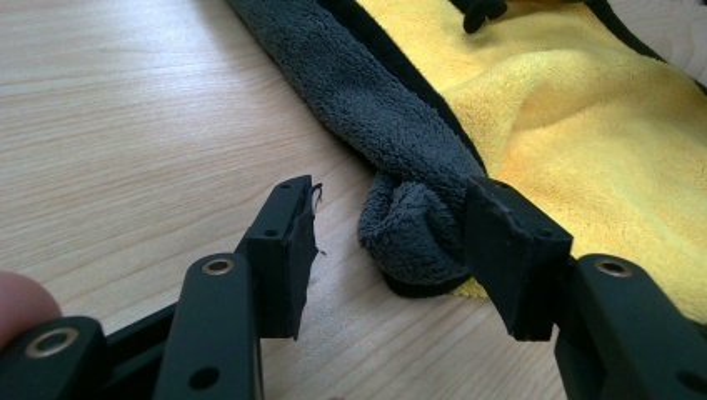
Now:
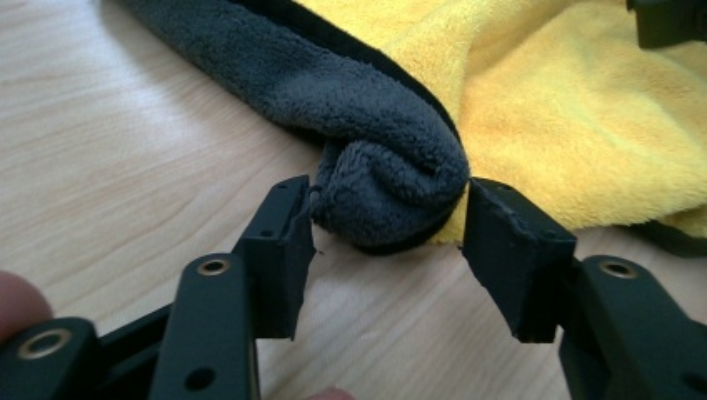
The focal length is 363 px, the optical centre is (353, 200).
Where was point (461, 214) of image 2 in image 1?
hidden
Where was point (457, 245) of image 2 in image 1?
hidden
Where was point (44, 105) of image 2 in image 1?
[138, 75]
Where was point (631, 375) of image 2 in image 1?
on the gripper
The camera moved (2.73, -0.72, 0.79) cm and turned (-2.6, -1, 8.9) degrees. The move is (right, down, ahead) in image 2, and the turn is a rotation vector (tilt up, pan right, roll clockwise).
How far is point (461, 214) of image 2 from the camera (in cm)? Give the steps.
Same point in image 1: hidden, so can't triangulate
Depth by eye ≈ 10.6 cm
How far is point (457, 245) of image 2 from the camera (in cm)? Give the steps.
Same point in image 1: hidden, so can't triangulate
Depth by eye ≈ 11.8 cm
